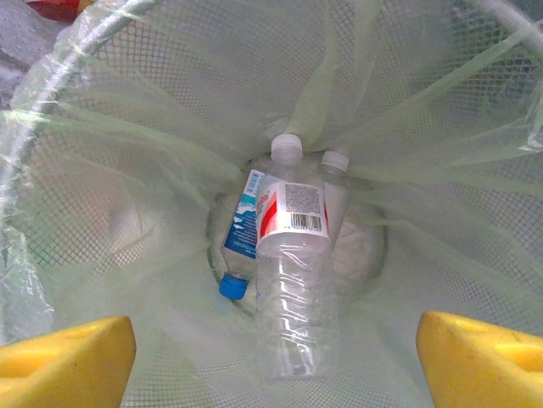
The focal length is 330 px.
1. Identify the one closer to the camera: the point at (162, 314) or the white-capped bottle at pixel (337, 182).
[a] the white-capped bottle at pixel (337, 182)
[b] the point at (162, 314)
b
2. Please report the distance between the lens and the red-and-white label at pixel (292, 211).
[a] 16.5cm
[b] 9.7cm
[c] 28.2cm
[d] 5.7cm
c
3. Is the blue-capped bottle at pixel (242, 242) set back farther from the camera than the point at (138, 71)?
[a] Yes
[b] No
a
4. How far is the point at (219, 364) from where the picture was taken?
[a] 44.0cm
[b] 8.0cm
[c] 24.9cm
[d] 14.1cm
c
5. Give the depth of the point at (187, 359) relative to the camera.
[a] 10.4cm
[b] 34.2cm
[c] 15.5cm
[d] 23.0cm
d
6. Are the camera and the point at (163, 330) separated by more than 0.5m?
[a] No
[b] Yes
a
